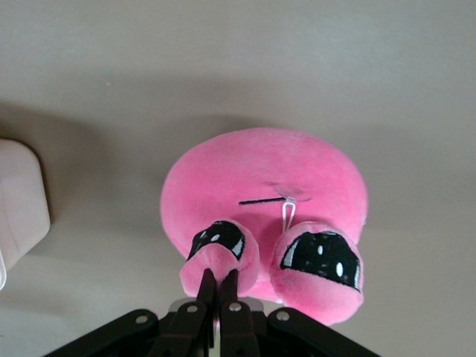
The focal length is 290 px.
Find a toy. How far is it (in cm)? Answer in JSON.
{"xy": [265, 202], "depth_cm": 21.2}
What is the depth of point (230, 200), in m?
0.22
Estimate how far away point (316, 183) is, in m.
0.23
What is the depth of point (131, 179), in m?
0.49
